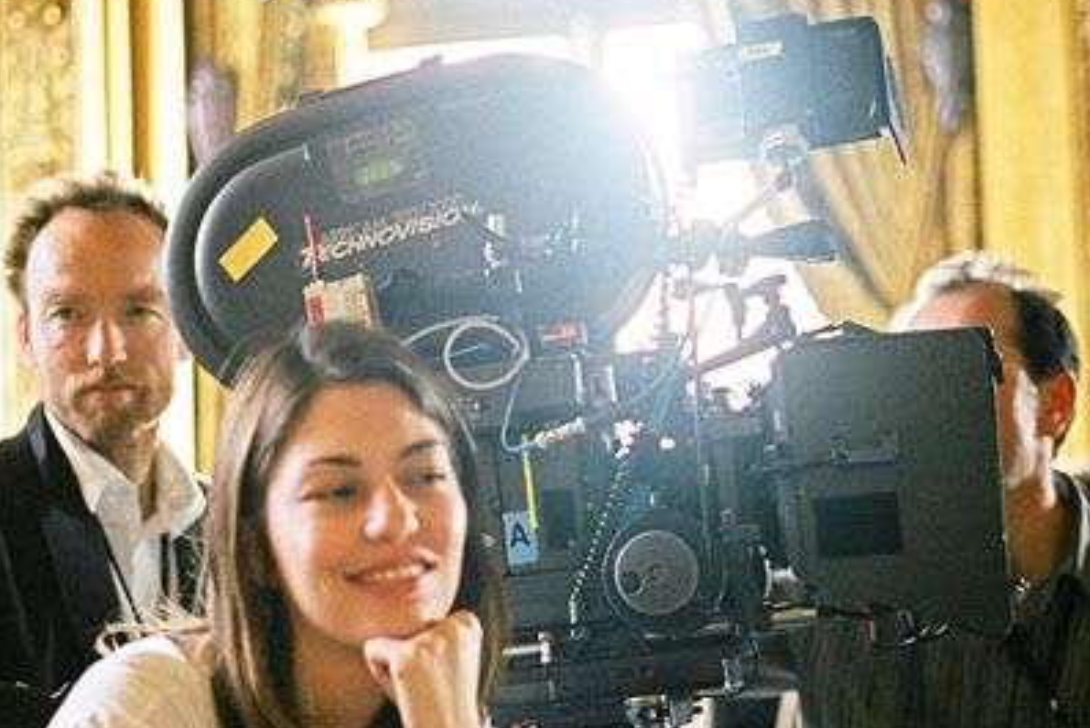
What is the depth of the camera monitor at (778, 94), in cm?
157.7
